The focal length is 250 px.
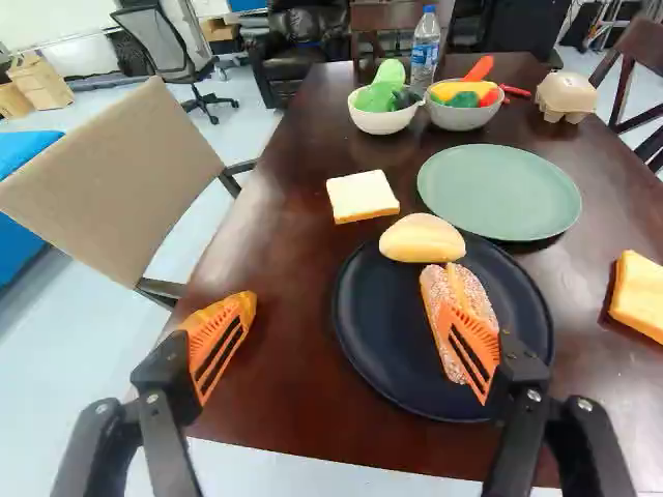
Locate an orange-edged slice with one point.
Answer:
(638, 295)

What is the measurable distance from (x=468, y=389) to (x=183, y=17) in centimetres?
461.6

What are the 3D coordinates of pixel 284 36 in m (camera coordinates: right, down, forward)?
(-0.544, -2.090, 2.296)

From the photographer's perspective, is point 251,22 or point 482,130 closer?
point 482,130

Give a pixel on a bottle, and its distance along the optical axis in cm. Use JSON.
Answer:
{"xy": [425, 51], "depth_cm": 56.1}

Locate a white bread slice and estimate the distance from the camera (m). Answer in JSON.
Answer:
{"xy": [363, 195], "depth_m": 0.441}

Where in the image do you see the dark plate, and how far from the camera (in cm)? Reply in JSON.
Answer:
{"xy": [379, 330], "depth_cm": 30.2}

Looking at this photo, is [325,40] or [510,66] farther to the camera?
[325,40]

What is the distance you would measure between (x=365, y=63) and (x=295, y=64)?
1613mm

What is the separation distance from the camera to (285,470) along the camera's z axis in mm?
790

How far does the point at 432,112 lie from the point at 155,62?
276.0 cm

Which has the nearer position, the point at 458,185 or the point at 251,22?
the point at 458,185

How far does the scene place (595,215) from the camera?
0.385 m

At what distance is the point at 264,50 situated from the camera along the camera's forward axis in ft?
6.921

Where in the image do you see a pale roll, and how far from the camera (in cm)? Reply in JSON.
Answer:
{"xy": [421, 238], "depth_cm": 32.3}

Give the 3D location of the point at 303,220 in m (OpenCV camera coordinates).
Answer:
(-0.070, -0.069, 0.442)

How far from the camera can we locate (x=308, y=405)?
26.7 centimetres

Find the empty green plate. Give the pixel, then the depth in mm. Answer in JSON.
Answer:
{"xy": [498, 191], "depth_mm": 424}

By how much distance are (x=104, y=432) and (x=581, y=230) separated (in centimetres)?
54.7

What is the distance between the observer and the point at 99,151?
0.508 meters

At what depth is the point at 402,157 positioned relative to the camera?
52.7 centimetres

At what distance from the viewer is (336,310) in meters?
0.317

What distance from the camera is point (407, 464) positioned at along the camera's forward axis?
0.752 feet
